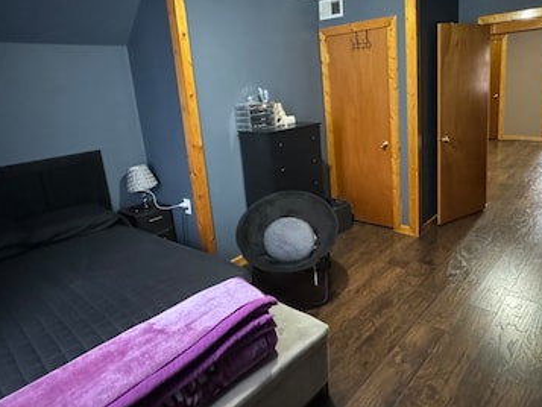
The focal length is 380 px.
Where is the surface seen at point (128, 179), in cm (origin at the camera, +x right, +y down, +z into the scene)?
(-121, -23, 341)

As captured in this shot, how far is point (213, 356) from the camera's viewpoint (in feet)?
4.62

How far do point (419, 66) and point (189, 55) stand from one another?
193 centimetres

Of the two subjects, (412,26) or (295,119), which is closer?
(412,26)

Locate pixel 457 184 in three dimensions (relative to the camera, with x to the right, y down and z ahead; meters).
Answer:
(1.91, -0.20, 3.65)

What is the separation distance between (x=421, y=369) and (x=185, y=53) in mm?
2511

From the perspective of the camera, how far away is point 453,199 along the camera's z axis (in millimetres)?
3664

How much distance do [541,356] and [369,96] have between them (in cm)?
245

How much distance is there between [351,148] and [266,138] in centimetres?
124

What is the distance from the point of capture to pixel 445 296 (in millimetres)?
2523

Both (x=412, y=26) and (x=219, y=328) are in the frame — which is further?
(x=412, y=26)

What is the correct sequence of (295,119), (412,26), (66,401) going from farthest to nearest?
(295,119)
(412,26)
(66,401)

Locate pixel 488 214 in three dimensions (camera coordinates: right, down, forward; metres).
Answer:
(2.30, 0.11, 3.78)

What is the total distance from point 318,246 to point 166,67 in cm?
177

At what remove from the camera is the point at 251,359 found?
5.01ft

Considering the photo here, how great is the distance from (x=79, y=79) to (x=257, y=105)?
140cm

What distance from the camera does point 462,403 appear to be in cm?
175

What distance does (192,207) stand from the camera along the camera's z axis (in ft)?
10.3

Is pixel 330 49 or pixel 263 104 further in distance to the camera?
pixel 330 49

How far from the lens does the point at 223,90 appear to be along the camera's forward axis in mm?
3037

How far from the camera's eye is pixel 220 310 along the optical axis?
5.03 feet

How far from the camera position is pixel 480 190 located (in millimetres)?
3850

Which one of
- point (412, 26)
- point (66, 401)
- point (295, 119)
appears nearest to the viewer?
point (66, 401)
